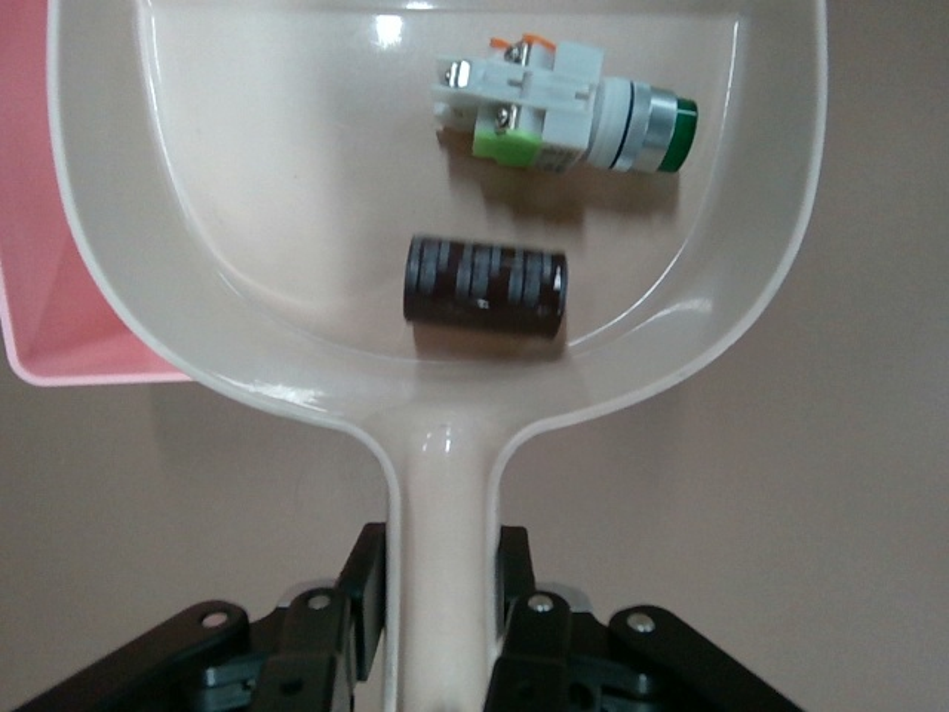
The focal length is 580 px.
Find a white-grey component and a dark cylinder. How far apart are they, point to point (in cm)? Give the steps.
White-grey component: at (564, 120), depth ≈ 16.3 cm
Dark cylinder: at (485, 287), depth ≈ 16.6 cm
Gap across the image ≈ 5.2 cm
Depth gap = 16.6 - 16.3 = 0.3 cm
Straight-line distance = sqrt(gap across the image^2 + depth gap^2) = sqrt(5.2^2 + 0.3^2) = 5.2 cm
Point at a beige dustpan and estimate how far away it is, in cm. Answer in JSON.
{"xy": [298, 223], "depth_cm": 17.6}
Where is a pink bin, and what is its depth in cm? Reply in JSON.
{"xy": [37, 297], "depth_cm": 28.2}
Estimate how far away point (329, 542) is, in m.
0.405
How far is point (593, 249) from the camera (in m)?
0.182
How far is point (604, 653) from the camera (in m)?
0.109
